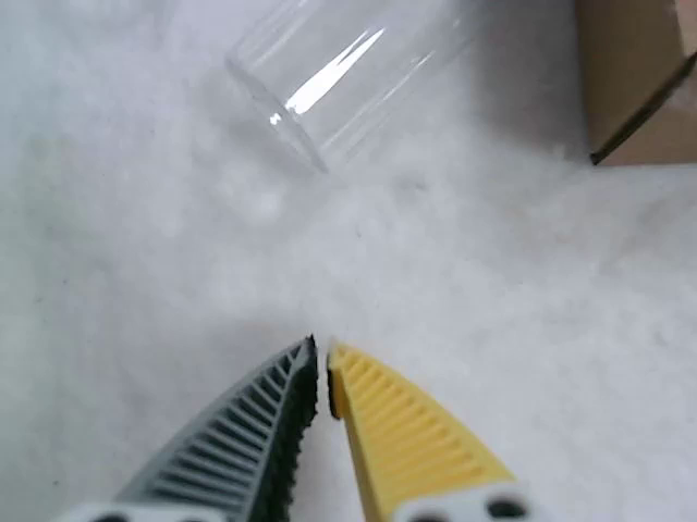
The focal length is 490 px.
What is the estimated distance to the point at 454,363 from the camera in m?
0.15

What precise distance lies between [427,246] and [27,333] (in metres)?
0.14

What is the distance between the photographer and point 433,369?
0.504ft

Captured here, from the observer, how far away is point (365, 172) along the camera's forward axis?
16.7 centimetres

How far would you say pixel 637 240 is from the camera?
5.95 inches

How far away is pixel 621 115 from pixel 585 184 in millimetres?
27

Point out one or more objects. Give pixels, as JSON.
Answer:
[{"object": "clear bottle", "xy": [327, 76]}]

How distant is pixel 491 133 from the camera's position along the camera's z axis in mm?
162

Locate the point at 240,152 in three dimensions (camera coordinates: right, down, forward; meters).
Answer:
(-0.038, -0.039, 0.174)

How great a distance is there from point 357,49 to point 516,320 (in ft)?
0.35

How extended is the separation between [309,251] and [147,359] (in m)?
0.07

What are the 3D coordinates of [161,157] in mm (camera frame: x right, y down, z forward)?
(-68, -39, 178)

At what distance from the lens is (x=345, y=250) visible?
16.3 cm

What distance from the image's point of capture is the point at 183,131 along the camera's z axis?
178mm

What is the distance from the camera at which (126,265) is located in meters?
0.17
